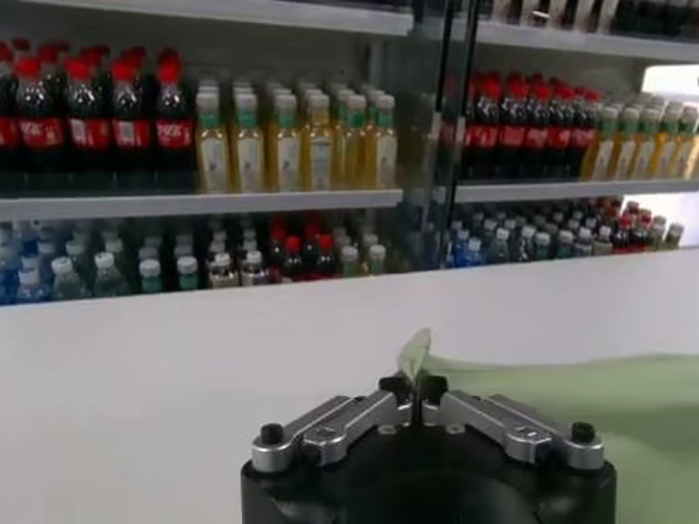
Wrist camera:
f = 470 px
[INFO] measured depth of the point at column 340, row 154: 102.5 cm.
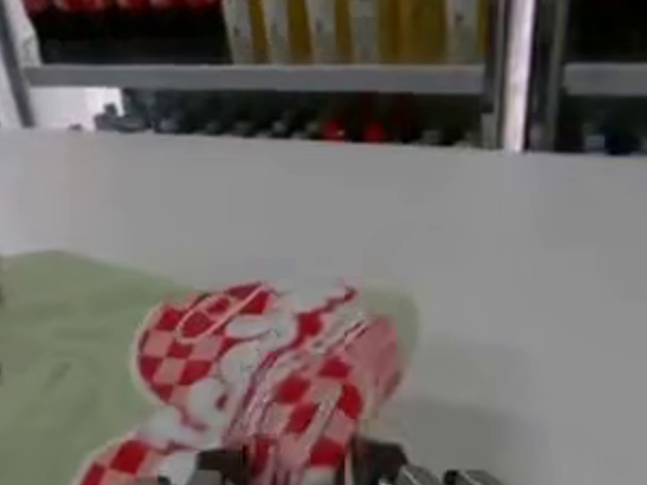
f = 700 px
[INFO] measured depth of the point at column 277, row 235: 45.4 cm.
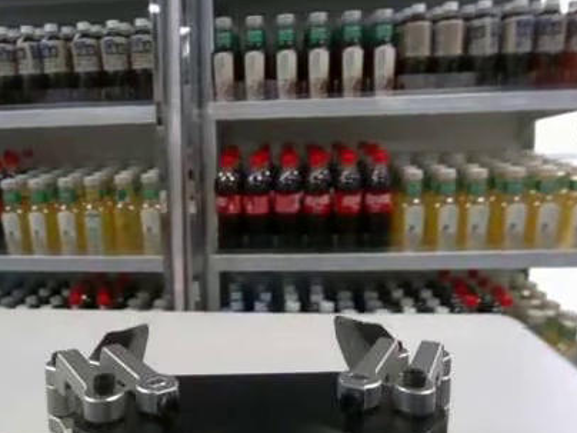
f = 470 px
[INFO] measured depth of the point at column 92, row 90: 110.2 cm.
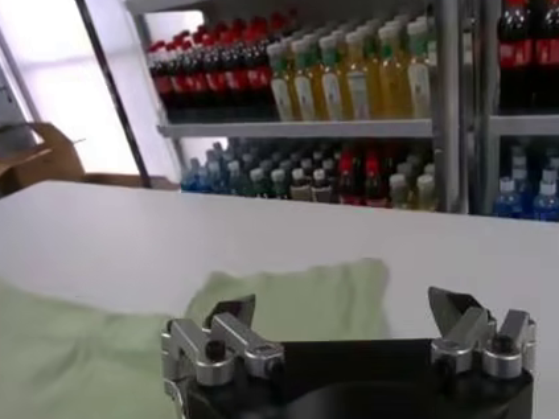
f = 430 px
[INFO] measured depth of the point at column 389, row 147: 114.6 cm.
